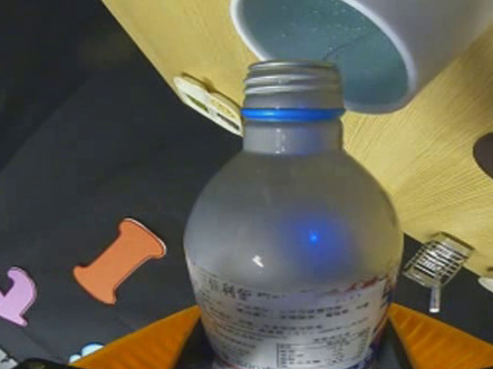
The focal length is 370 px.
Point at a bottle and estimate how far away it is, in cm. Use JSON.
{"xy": [290, 232], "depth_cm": 8.4}
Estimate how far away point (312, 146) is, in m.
0.092
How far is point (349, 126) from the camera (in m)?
0.296
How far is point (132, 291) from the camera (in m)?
0.652
